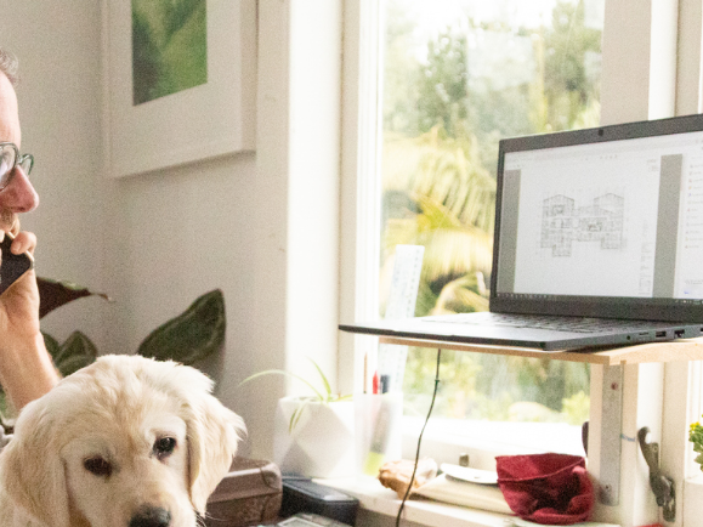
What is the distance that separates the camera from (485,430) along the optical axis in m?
2.28

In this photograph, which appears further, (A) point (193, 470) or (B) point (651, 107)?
(B) point (651, 107)

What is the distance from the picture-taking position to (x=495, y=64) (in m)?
2.30

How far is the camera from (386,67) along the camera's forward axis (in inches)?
101

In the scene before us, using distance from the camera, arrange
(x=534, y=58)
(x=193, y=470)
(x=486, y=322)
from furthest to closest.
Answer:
1. (x=534, y=58)
2. (x=486, y=322)
3. (x=193, y=470)

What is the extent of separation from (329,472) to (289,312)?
0.39 m

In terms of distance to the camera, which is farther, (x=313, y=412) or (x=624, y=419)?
(x=313, y=412)

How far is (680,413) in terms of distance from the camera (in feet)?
6.19

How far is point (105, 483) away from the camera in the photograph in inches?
52.3

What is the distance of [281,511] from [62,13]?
1766mm

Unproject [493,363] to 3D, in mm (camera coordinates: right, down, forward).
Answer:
(272, 202, 2262)

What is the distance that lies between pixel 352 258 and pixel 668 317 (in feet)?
3.17

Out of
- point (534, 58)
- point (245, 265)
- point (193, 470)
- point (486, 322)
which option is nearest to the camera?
point (193, 470)

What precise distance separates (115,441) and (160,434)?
0.07 meters

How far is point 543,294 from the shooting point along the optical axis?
1.90m

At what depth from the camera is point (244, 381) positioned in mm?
2577

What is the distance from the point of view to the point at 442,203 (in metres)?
2.37

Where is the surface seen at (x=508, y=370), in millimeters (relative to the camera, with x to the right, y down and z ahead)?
(297, 214, 2242)

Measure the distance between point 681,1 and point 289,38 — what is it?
2.81 feet

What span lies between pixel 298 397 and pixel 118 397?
1.01m

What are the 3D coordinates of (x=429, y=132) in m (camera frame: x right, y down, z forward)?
(0.15, -0.27, 2.43)

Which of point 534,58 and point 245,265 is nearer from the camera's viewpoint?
point 534,58

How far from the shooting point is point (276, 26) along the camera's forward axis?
2.51 metres
